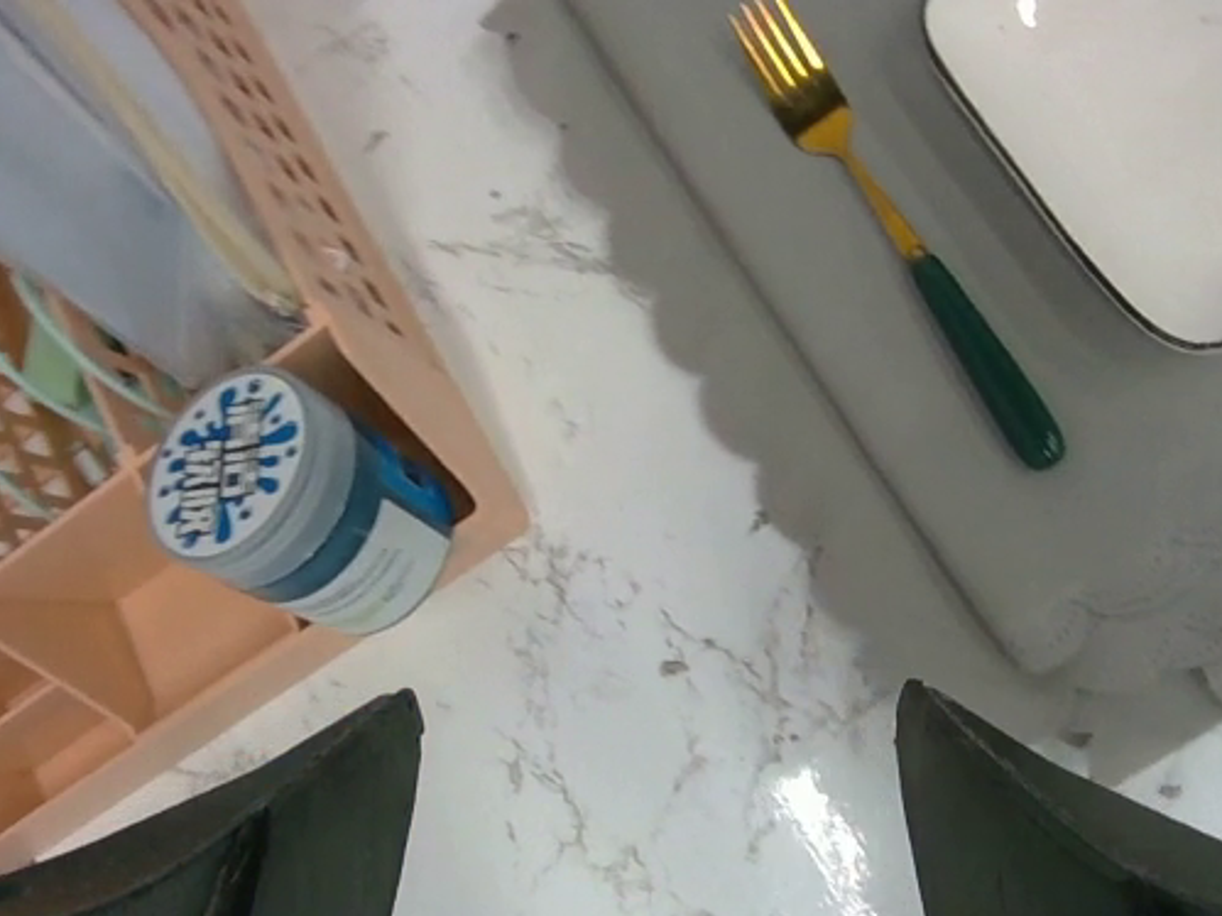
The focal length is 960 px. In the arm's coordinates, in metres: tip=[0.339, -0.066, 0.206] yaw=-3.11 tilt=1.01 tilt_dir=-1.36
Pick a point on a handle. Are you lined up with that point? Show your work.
Handle: pixel (997, 378)
Going straight down, the gripper lands at: (815, 700)
Error right in the picture ≈ 0.063 m
Error up in the picture ≈ 0.104 m
Picture right, in the arm's axes = (cos(yaw), sin(yaw)) = (cos(-3.11), sin(-3.11)) = (-1.000, -0.032)
Picture up, in the arm's axes = (-sin(yaw), cos(yaw)) = (0.032, -1.000)
Move = error right · picture right + error up · picture up = 0.063 · (-1.000, -0.032) + 0.104 · (0.032, -1.000) = (-0.060, -0.106) m
Goal = tip + move = (0.339, -0.066) + (-0.060, -0.106) = (0.279, -0.172) m
Distance to move = √((-0.060)² + (-0.106)²) = 0.122 m
Lined up (within 0.02 m)? 0.122 ≥ 0.02, so no
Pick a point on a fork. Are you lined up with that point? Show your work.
Fork: pixel (806, 99)
Going straight down, the gripper lands at: (815, 700)
Error right in the picture ≈ 0.004 m
Error up in the picture ≈ 0.211 m
Picture right, in the arm's axes = (cos(yaw), sin(yaw)) = (cos(-3.11), sin(-3.11)) = (-1.000, -0.032)
Picture up, in the arm's axes = (-sin(yaw), cos(yaw)) = (0.032, -1.000)
Move = error right · picture right + error up · picture up = 0.004 · (-1.000, -0.032) + 0.211 · (0.032, -1.000) = (0.003, -0.211) m
Goal = tip + move = (0.339, -0.066) + (0.003, -0.211) = (0.342, -0.277) m
Distance to move = √(0.003² + (-0.211)²) = 0.211 m
Lined up (within 0.02 m)? 0.211 ≥ 0.02, so no
